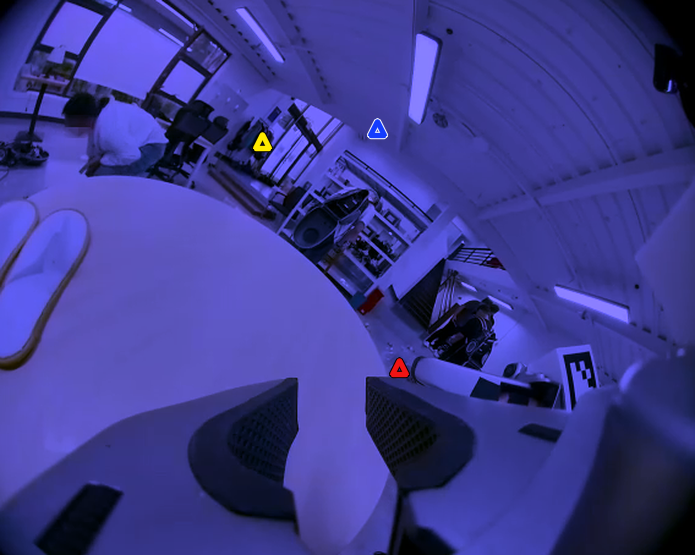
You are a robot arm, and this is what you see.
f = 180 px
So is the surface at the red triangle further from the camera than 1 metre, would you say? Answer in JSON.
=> {"answer": true}
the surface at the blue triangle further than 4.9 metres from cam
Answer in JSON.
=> {"answer": false}
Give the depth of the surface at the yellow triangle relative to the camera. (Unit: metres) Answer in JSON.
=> {"answer_m": 4.34}
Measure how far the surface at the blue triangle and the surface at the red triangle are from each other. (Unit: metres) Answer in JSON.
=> {"answer_m": 4.40}
